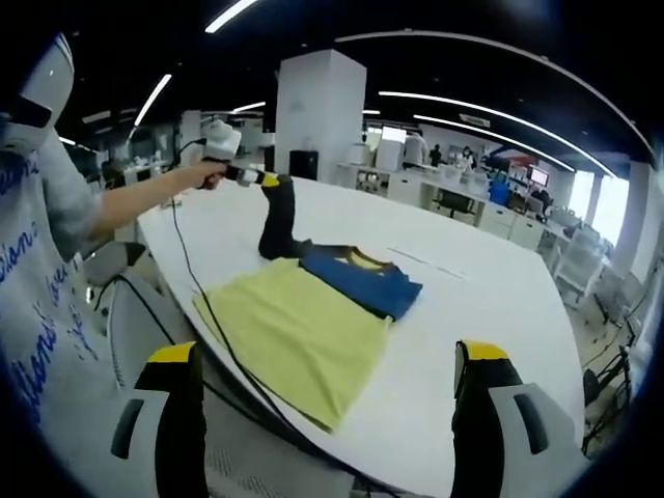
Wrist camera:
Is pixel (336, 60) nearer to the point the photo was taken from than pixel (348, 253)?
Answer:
No.
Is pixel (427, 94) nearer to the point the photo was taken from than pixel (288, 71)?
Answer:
No.
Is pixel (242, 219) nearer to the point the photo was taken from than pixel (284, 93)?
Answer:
Yes.
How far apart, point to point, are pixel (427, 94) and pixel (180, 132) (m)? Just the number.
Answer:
6.30
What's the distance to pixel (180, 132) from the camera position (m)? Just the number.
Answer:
4.31
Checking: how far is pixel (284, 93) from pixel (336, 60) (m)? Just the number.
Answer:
0.99
